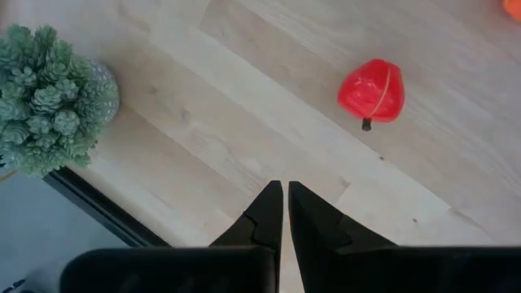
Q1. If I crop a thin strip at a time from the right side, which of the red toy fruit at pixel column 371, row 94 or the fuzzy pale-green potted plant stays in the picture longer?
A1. the fuzzy pale-green potted plant

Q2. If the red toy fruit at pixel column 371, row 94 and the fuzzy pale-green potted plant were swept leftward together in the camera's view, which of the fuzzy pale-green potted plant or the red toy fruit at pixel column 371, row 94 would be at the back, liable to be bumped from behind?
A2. the red toy fruit

